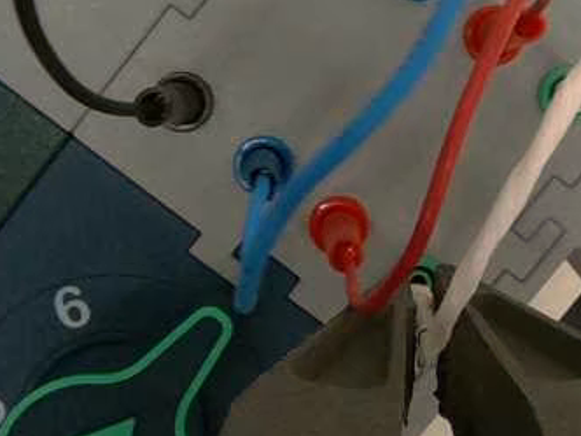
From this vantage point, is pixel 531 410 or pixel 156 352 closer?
pixel 531 410

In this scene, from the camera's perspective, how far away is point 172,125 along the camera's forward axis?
0.17 meters

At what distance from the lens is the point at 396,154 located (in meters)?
0.17

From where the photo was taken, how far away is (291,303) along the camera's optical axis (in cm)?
17.8

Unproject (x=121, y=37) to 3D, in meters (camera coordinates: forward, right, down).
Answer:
(0.168, -0.037, -0.040)

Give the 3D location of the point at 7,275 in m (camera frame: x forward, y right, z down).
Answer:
(0.179, -0.064, 0.013)

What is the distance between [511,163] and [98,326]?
0.339 feet

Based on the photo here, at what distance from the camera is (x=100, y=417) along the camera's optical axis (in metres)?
0.16

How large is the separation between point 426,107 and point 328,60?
2.5 centimetres

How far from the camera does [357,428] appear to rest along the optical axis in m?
0.08

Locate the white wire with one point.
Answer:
(536,156)

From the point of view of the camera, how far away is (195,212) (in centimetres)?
17.5

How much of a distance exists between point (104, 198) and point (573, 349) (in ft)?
0.38

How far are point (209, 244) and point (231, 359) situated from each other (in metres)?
0.03

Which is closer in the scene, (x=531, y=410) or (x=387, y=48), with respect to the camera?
(x=531, y=410)

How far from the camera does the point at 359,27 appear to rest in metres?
0.17

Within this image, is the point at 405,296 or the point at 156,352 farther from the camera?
the point at 156,352

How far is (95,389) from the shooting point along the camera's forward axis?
0.16 metres
